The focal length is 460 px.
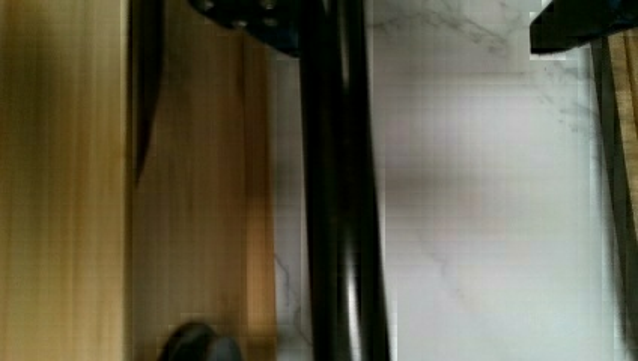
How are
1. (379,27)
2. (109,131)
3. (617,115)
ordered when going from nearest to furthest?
1. (109,131)
2. (617,115)
3. (379,27)

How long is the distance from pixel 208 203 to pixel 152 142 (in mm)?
40

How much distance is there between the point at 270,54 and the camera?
0.236 meters

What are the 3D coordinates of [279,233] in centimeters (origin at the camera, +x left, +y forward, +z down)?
(2.2, 21.9, 2.8)

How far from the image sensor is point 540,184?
0.679ft

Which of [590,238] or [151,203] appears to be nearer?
[151,203]

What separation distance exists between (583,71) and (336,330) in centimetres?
17.0

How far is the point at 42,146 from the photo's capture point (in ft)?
0.317

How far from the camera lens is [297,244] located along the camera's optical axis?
0.218 metres

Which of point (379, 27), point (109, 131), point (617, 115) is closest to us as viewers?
point (109, 131)

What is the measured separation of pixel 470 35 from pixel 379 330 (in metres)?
0.157

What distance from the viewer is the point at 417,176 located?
0.216 m

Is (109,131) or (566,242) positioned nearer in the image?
(109,131)

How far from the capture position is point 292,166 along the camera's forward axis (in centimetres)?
22.5

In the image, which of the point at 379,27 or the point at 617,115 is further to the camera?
the point at 379,27

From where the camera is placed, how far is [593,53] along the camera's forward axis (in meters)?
0.210

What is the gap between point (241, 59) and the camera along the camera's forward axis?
20.3 centimetres

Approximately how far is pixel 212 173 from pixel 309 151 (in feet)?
0.142

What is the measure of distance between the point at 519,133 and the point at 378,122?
64 mm

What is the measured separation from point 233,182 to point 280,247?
5.0 cm

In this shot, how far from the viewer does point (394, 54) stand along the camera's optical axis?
22.7 centimetres

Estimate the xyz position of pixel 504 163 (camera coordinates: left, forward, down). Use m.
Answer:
(-0.081, 0.211, -0.006)

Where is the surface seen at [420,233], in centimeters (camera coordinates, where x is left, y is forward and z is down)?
(-4.3, 21.1, 2.7)
